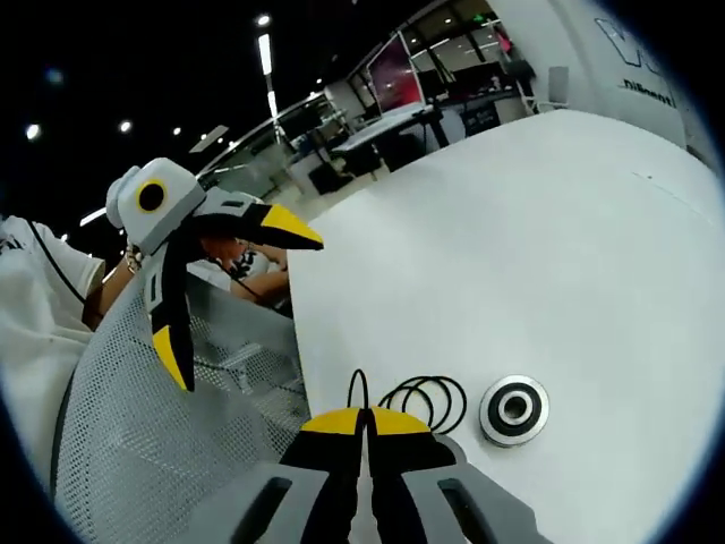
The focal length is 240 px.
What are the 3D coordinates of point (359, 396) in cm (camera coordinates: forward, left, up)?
(17.2, 0.5, -8.3)

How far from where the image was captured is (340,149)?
0.588 metres

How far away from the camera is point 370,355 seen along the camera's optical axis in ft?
0.642

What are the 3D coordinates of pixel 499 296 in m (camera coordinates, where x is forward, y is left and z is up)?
(0.176, -0.110, -0.007)

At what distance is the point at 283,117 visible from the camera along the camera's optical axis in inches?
163.73

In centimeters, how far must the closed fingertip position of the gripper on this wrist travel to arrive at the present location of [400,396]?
4.2

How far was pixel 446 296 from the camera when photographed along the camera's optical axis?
203mm

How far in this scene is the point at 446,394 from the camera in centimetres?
14.3

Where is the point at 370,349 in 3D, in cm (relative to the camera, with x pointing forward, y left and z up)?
(20.0, -0.5, -5.3)

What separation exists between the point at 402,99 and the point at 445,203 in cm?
48.0

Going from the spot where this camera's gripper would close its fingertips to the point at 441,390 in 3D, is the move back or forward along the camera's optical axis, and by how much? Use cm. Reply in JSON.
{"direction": "forward", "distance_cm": 2.2}

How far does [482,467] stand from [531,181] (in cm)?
35.4

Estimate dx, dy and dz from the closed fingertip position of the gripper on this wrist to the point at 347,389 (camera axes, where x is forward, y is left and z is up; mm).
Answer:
(55, 19, -20)

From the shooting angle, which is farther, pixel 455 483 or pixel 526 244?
pixel 526 244

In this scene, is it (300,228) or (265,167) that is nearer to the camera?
(300,228)

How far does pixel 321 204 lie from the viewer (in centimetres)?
322.2

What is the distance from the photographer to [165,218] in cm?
13.8

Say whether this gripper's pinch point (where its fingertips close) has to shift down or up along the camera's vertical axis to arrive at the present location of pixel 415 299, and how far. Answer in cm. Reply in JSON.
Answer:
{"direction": "up", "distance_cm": 5.1}

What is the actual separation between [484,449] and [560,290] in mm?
135

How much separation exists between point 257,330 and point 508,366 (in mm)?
240

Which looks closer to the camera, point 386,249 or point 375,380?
point 375,380

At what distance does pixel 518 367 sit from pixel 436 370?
0.059 meters

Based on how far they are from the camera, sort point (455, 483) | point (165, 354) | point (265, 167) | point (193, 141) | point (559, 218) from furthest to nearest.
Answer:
point (265, 167) > point (193, 141) > point (559, 218) > point (165, 354) > point (455, 483)

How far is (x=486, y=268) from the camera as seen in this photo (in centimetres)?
20.3

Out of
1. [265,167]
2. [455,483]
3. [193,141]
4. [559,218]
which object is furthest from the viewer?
[265,167]

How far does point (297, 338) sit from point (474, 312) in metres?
0.183

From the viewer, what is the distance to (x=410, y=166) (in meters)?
0.513
